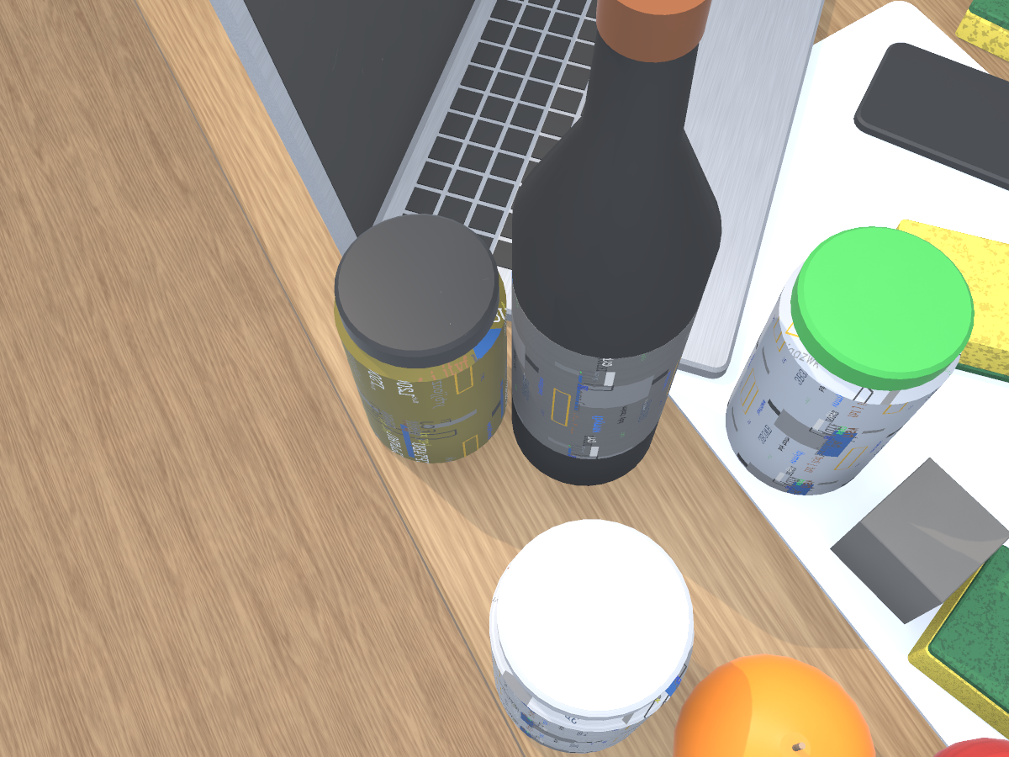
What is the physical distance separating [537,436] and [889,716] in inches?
8.25

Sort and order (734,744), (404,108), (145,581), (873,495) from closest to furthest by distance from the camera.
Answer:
(734,744) → (873,495) → (404,108) → (145,581)

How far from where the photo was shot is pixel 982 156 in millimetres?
588

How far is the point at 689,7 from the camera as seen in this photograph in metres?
0.254

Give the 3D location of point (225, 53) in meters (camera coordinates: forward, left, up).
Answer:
(0.639, 0.178, 0.207)

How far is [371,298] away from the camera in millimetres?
419

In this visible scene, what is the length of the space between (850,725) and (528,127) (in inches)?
14.46

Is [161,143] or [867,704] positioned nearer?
[867,704]

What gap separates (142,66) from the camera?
1482 mm

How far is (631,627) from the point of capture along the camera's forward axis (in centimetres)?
36.2

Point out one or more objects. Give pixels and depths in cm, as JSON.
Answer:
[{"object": "jar", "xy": [589, 634], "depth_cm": 36.1}, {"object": "block", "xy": [921, 542], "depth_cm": 45.1}]

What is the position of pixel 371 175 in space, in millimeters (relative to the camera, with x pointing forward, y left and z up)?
(541, 72, 109)

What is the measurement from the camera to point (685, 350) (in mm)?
533

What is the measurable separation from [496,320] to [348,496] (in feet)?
2.648

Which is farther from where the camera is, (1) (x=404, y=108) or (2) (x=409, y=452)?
(1) (x=404, y=108)

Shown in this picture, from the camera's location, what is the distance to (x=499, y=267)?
0.555 m

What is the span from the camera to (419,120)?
58.5 cm

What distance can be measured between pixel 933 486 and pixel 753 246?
0.168 meters
